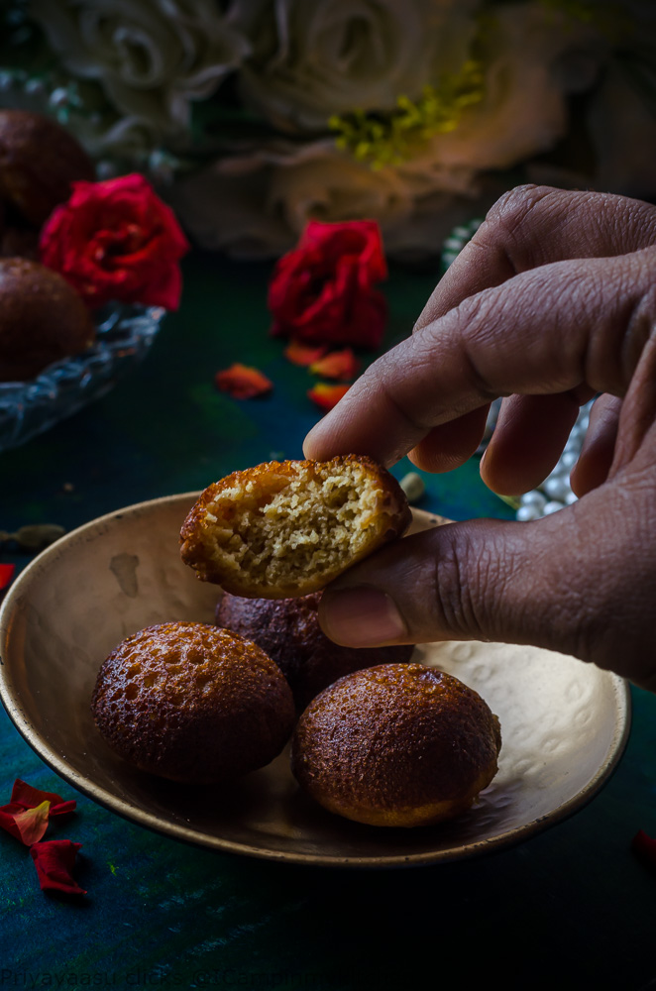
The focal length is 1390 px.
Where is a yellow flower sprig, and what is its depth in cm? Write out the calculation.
Location: (409, 118)
Edge pixels: (344, 150), (483, 82)
Size in the image = sqrt((483 - 344)^2 + (150 - 82)^2) = 155 px
Real size ≈ 5.4 cm
Distance from the camera = focal length * real size / size in the image = 1390 * 5.4 / 155 = 48.4 cm
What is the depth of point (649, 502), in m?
0.227
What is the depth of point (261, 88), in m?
0.473
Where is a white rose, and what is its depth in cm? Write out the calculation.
Location: (302, 194)
Edge pixels: (168, 194), (469, 206)
Size in the image = sqrt((469 - 168)^2 + (206 - 194)^2) = 301 px
Real size ≈ 10.9 cm
Distance from the camera = focal length * real size / size in the image = 1390 * 10.9 / 301 = 50.3 cm
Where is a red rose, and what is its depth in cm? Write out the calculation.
Location: (116, 244)
Edge pixels: (53, 212), (181, 279)
Size in the image = sqrt((181 - 53)^2 + (279 - 212)^2) = 144 px
Real size ≈ 4.2 cm
Distance from the camera = focal length * real size / size in the image = 1390 * 4.2 / 144 = 40.5 cm
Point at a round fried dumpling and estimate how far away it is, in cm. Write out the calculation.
Location: (291, 524)
Edge pixels: (182, 552), (404, 496)
Size in the image = sqrt((404 - 182)^2 + (552 - 496)^2) = 229 px
Real size ≈ 4.4 cm
Distance from the camera = focal length * real size / size in the image = 1390 * 4.4 / 229 = 26.7 cm
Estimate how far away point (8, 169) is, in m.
0.409
